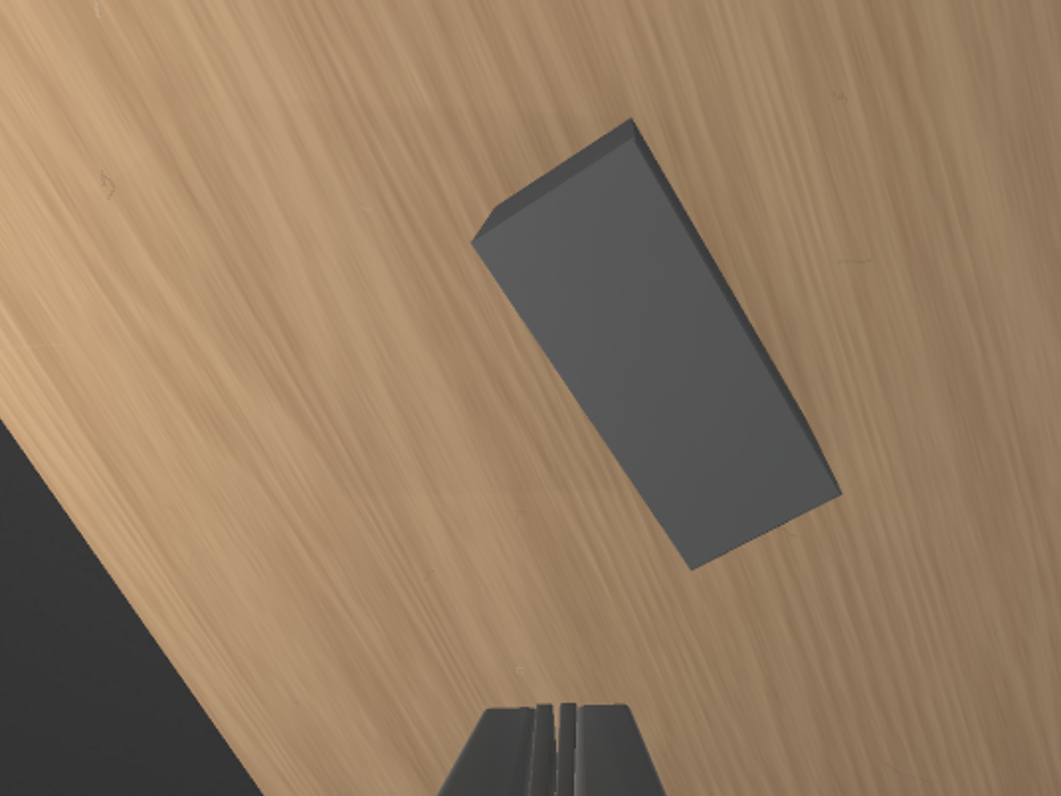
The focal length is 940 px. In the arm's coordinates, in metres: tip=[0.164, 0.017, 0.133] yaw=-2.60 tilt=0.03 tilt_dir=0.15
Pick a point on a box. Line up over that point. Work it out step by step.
Box: pixel (656, 347)
Where the gripper would land: (592, 325)
Gap right in the image ≈ 0.019 m
Gap up in the image ≈ -0.008 m
Image right, in the arm's axes = (cos(yaw), sin(yaw)) = (cos(-2.60), sin(-2.60)) = (-0.857, -0.516)
Image up, in the arm's axes = (-sin(yaw), cos(yaw)) = (0.516, -0.857)
Move = gap right × image right + gap up × image up = 0.019 × (-0.857, -0.516) + (-0.008) × (0.516, -0.857) = (-0.020, -0.003) m
Goal = tip + move = (0.164, 0.017) + (-0.020, -0.003) = (0.144, 0.014) m
Distance to move = √((-0.020)² + (-0.003)²) = 0.02022 m
Already lined up (within 0.02 m)? 0.02022 ≥ 0.02, so no
